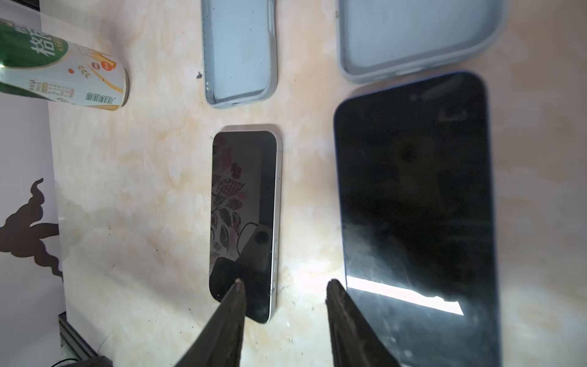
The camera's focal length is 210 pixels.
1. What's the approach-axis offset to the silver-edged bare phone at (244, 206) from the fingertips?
8.0 centimeters
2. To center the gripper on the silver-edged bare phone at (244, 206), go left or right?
Left
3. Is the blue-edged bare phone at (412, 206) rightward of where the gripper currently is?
Yes
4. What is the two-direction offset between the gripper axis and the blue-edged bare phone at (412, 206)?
Right by 6.6 centimeters / up by 2.6 centimeters
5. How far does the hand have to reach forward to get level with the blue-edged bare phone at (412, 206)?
2.8 centimeters
